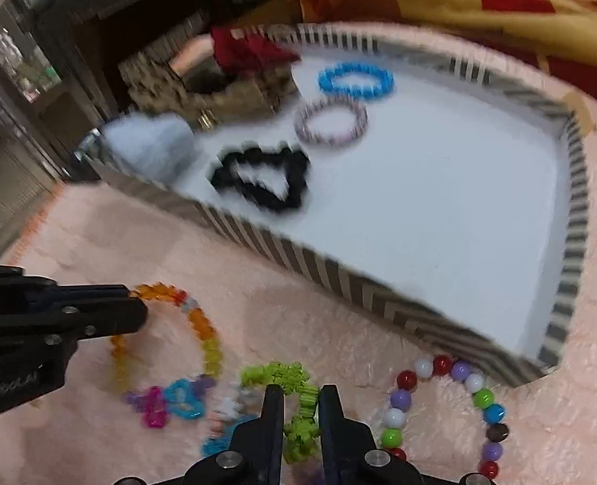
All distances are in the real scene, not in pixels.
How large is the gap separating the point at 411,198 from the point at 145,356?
174mm

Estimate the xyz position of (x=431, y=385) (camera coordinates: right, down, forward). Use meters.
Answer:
(0.061, 0.062, 0.128)

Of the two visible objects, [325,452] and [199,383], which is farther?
[199,383]

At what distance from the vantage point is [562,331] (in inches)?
3.80

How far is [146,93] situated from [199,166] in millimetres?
83

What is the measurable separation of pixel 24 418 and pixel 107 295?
12.8 centimetres

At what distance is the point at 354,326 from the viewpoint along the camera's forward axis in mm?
149

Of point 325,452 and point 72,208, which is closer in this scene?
point 325,452

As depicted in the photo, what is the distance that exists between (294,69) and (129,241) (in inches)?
8.58

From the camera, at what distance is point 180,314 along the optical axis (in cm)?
16.6

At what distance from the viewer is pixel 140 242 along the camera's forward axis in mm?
201

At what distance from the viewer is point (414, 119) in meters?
0.224

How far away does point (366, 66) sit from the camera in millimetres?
267

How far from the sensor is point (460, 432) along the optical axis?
0.373 feet

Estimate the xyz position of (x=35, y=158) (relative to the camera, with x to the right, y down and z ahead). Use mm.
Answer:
(-1505, -592, 1421)

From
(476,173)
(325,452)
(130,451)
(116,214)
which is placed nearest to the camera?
(325,452)

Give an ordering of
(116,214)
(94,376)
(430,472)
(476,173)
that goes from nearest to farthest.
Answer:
(430,472)
(94,376)
(476,173)
(116,214)

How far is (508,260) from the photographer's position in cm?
15.3

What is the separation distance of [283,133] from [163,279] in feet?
0.433

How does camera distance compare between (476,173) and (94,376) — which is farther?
(476,173)

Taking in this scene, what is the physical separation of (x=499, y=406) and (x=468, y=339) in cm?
4.2

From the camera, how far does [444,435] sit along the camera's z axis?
11.4 cm

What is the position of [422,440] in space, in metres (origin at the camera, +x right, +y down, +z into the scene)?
(0.055, 0.083, 0.115)
